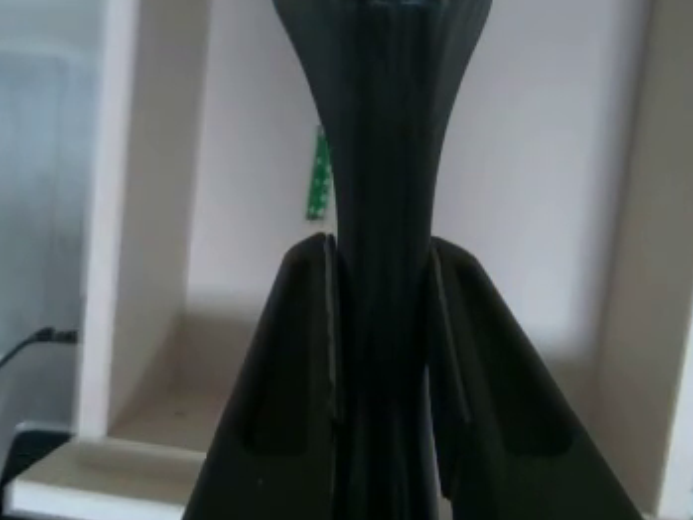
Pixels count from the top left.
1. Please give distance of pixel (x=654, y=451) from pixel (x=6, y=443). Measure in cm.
roughly 65.8 cm
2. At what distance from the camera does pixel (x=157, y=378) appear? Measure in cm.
About 46.5 cm from the camera.
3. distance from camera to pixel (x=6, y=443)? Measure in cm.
Somewhere near 71.5 cm.
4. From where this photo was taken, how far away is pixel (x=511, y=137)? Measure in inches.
Roughly 19.5 in.
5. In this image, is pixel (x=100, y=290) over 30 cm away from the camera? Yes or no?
yes
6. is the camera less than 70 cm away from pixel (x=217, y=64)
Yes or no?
yes
